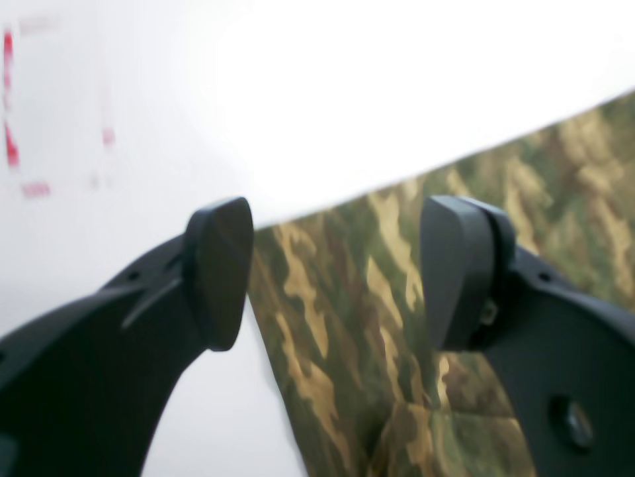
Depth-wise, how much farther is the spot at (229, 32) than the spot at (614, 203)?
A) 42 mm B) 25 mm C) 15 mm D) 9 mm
A) 42 mm
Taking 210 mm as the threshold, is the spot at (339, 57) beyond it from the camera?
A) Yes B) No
A) Yes
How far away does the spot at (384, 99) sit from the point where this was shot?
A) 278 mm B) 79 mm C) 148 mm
A) 278 mm
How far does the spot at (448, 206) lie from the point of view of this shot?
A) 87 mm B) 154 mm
A) 87 mm
